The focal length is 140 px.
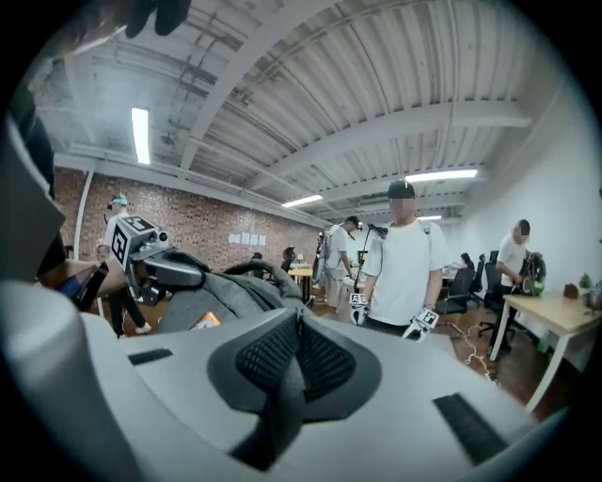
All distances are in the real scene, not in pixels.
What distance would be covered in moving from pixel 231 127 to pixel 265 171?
3.104ft

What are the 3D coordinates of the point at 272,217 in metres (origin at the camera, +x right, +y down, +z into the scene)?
(-0.912, -0.734, 4.640)

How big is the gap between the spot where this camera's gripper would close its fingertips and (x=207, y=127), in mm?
2233

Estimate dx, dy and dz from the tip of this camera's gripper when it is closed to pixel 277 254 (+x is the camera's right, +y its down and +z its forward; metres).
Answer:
(-0.742, 0.452, 4.720)

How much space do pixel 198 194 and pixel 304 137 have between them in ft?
8.90

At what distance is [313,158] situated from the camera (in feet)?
6.98

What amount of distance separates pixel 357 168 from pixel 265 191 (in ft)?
8.38

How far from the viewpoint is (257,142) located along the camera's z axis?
83.48 inches

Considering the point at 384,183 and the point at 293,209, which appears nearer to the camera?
the point at 384,183

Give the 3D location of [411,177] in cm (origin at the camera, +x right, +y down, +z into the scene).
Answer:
(180.2, -100.8, 183.3)

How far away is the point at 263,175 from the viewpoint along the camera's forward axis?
299.9 centimetres

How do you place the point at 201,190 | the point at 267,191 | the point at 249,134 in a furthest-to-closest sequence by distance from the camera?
the point at 267,191
the point at 201,190
the point at 249,134

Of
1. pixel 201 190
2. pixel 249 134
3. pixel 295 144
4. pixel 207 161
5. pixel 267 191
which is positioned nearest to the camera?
pixel 249 134

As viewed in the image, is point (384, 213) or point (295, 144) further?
point (384, 213)

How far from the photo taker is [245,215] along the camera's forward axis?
3.90 meters

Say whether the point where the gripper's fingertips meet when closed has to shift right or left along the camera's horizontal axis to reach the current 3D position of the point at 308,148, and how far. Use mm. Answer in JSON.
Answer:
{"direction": "right", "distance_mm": 163}

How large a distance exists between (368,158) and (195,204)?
12.768 feet

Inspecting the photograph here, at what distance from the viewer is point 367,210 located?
419.3 centimetres

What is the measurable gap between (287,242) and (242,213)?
77.77 inches

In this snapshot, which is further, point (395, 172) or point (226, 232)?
point (226, 232)

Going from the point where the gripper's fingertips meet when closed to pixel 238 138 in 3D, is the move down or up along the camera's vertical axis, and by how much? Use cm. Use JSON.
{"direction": "up", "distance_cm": 176.1}

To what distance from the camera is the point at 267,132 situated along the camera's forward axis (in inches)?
74.36

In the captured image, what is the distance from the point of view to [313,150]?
6.856 ft

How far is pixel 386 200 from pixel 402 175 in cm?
107.5

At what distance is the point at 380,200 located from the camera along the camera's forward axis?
3.76 metres

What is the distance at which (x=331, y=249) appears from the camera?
6.621 feet

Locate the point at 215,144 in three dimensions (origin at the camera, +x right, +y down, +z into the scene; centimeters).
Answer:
(-151.2, -172.4, 205.9)
